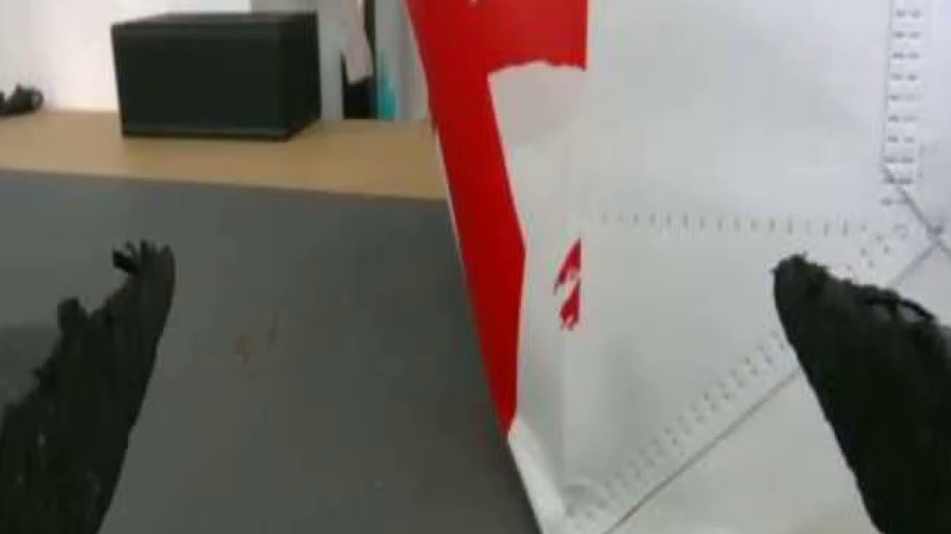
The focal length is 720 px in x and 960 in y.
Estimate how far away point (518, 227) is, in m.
0.249
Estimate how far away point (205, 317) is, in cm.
46.7
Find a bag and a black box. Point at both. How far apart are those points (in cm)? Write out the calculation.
Bag: pixel (757, 5), depth ≈ 21.5 cm
Black box: pixel (198, 75), depth ≈ 78.8 cm
Offset in the image plane ≈ 35.5 cm
Depth offset = 78.8 − 21.5 = 57.3 cm
Straight-line distance = √(offset in the image plane² + depth offset²) = √(35.5² + 57.3²) = 67.4 cm
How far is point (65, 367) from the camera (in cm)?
9.4
